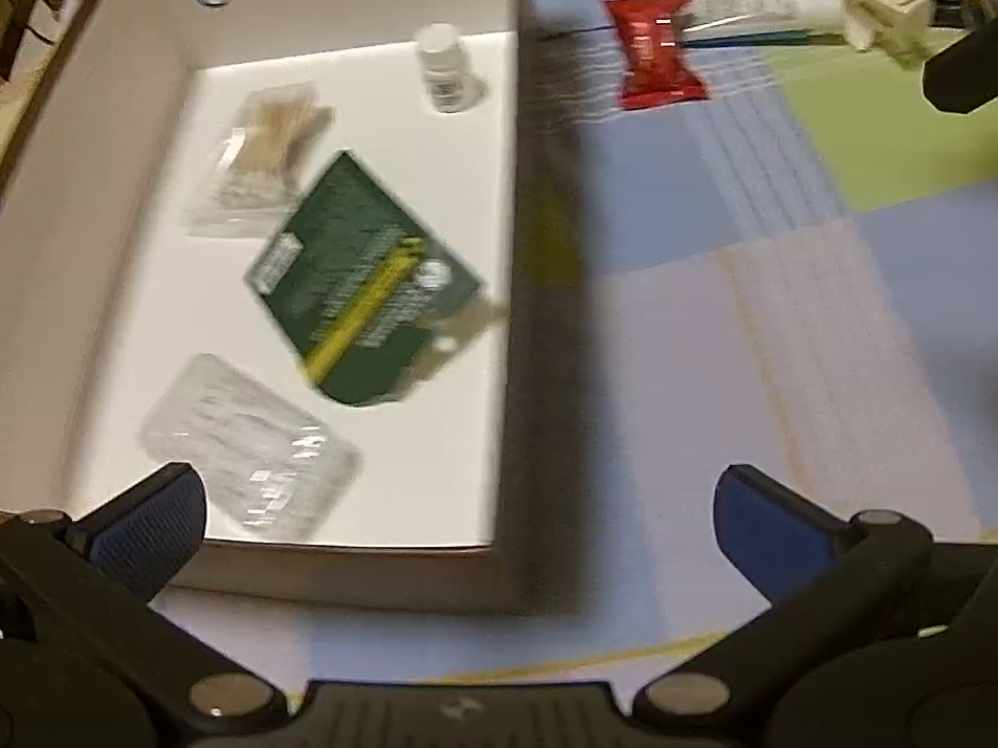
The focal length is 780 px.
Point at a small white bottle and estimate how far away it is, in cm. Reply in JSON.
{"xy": [446, 69], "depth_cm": 41.0}
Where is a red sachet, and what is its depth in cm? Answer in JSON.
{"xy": [652, 53], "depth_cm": 40.6}
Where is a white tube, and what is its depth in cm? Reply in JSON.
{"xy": [760, 14], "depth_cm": 41.2}
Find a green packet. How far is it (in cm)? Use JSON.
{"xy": [373, 284], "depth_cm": 35.6}
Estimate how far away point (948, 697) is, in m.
0.05
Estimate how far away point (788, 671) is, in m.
0.06
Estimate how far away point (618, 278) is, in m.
0.36
